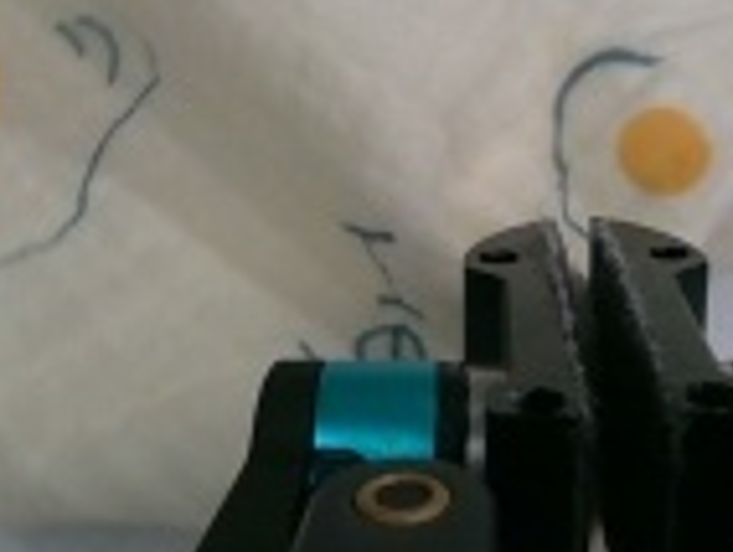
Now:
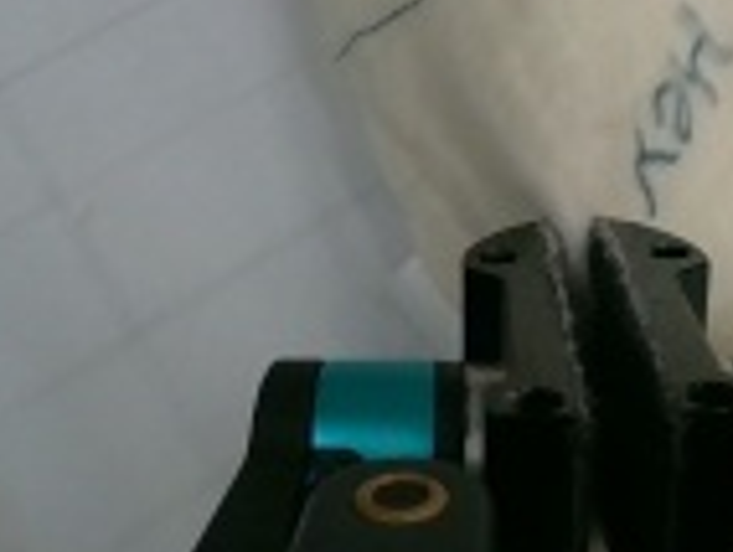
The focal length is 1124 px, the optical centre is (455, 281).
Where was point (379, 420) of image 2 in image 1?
on the gripper
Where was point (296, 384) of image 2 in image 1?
on the gripper
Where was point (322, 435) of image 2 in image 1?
on the gripper
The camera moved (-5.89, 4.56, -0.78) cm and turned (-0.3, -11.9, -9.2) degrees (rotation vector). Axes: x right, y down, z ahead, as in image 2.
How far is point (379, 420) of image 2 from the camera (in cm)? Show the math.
In image 1: it moves with the camera, so can't triangulate
Depth by eye ≈ 8.2 cm
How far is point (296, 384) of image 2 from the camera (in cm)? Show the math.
In image 1: it moves with the camera, so can't triangulate
Depth by eye ≈ 8.5 cm
